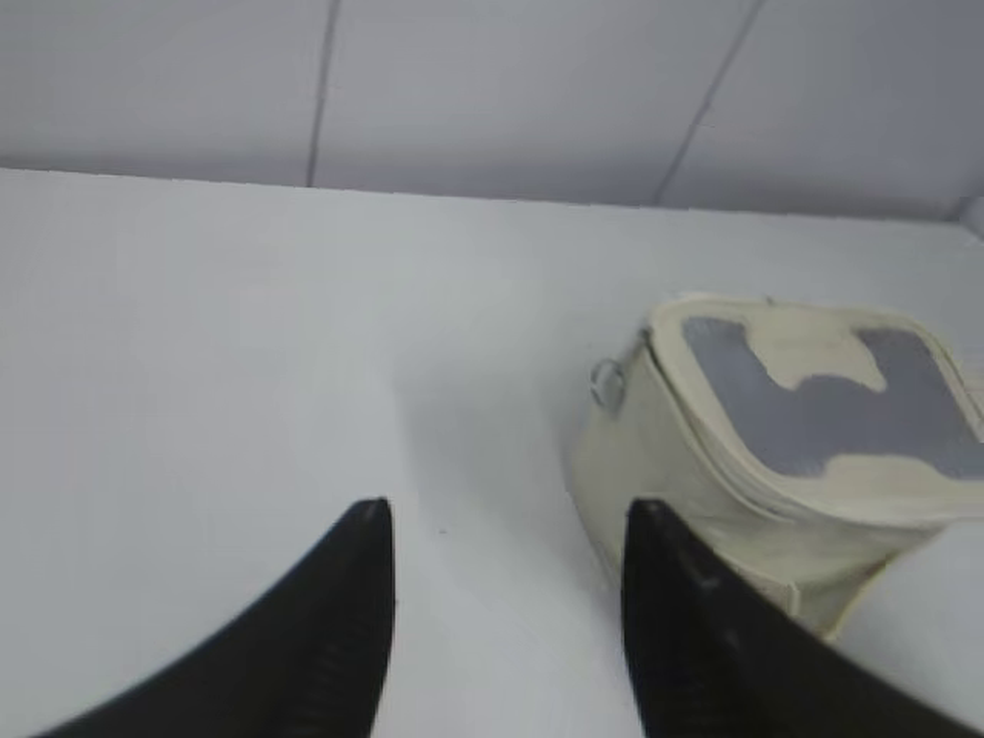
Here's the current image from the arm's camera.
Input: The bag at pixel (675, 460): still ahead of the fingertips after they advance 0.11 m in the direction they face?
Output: Yes
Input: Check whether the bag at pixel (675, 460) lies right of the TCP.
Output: Yes
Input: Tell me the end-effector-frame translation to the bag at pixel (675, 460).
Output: Right by 0.087 m, down by 0.114 m, forward by 0.233 m
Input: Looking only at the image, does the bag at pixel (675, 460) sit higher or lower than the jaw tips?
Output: Higher
